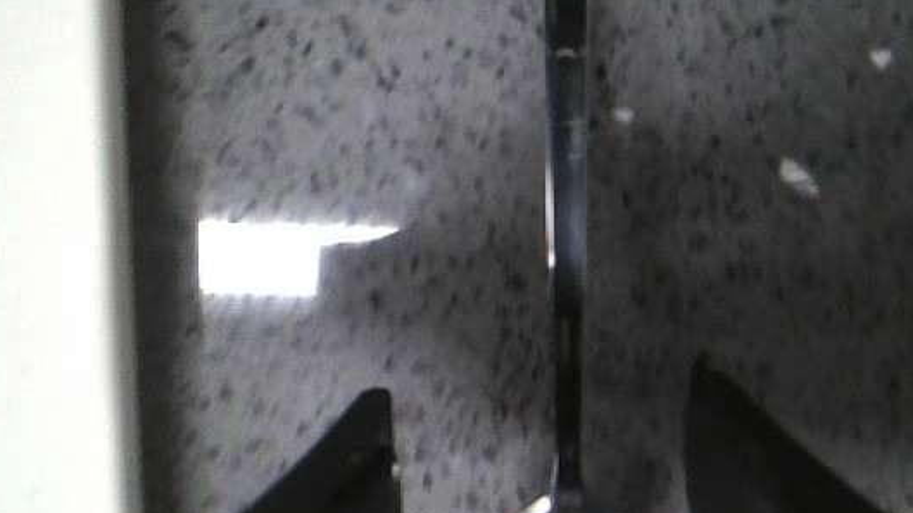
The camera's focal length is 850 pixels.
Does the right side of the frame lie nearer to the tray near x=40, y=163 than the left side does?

no

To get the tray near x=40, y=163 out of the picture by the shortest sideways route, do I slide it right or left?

left

